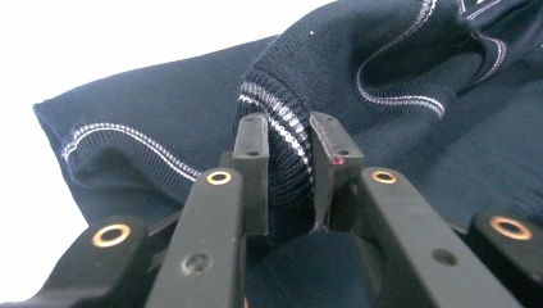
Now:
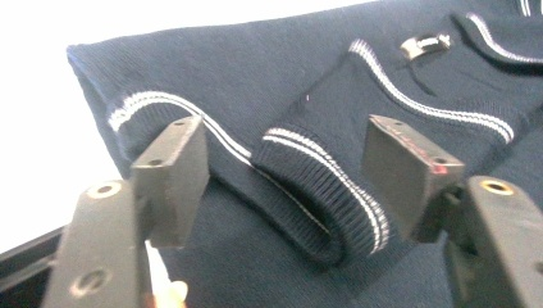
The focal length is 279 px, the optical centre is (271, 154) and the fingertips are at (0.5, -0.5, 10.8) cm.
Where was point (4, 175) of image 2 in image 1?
out of view
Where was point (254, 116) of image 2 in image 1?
[201, 137]
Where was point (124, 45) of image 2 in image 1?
[77, 92]
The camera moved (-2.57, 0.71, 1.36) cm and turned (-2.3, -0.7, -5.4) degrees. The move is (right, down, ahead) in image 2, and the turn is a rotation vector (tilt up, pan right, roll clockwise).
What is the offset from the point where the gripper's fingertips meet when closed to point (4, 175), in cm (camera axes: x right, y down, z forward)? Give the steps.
Same point in image 1: out of view, so can't triangulate
Estimated depth ≈ 14.2 cm
Right of the camera = (x - centre x) * depth / focal length = (4 - 271) * 14.2 / 279 = -13.6 cm
Down from the camera = (y - centre y) * depth / focal length = (175 - 154) * 14.2 / 279 = 1.1 cm
From the fingertips = (right, down, depth) - fingertips = (-13.6, 1.1, 14.2) - (0.5, -0.5, 10.8) = (-14.1, 1.6, 3.4) cm
Between the fingers? no
